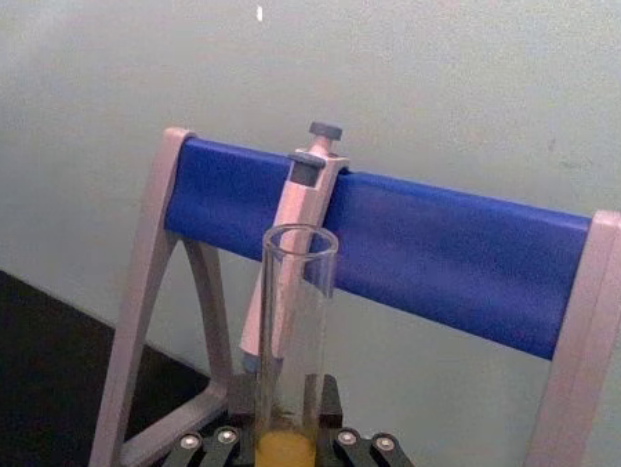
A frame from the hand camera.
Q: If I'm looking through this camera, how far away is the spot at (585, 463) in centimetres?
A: Approx. 39.5 centimetres
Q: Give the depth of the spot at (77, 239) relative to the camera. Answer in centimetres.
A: Approx. 64.4 centimetres
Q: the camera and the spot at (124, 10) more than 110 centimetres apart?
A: No
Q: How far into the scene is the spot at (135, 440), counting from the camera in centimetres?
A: Approx. 44.5 centimetres
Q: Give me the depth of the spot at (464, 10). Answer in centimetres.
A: Approx. 36.5 centimetres
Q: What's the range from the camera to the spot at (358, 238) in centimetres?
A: Approx. 31.1 centimetres
